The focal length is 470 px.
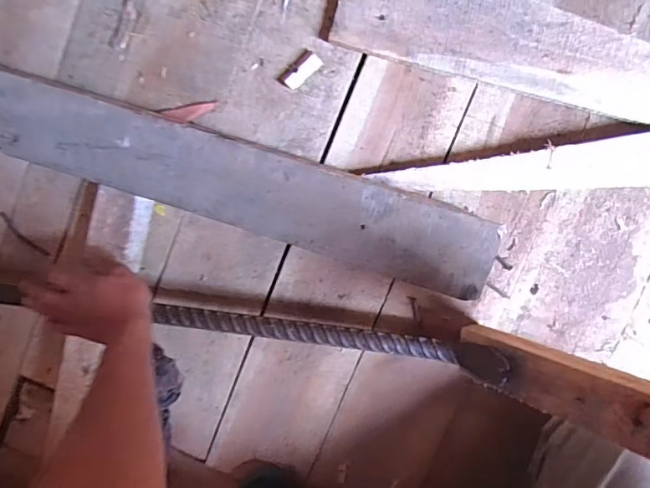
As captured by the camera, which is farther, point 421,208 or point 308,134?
point 308,134

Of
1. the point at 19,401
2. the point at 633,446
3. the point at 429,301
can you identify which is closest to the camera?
the point at 633,446

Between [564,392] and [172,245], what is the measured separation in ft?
1.529

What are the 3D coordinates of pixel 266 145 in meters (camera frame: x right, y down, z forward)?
(-0.070, -0.120, 0.570)

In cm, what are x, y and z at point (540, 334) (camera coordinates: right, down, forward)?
(25.2, 10.5, 53.7)

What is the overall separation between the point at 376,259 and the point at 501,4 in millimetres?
313

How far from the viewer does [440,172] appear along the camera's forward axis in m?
0.528

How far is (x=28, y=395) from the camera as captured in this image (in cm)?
64.6

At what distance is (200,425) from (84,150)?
363 mm

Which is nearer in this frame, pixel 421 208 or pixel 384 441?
pixel 421 208

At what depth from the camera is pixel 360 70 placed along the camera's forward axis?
0.556m

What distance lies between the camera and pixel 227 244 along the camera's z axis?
582 mm

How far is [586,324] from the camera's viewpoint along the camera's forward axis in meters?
0.530

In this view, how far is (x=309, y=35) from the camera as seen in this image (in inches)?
21.86

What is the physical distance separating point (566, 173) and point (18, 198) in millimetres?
681

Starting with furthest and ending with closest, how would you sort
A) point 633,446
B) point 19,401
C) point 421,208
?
point 19,401
point 421,208
point 633,446

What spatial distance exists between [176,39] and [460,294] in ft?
1.482

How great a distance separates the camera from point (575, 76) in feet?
1.658

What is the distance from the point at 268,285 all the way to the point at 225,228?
8.8 cm

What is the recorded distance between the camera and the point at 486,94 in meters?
0.534

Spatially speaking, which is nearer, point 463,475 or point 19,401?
point 463,475

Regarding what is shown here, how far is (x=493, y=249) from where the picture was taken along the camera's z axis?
489 mm

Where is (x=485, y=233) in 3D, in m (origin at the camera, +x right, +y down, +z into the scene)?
(0.169, -0.011, 0.486)
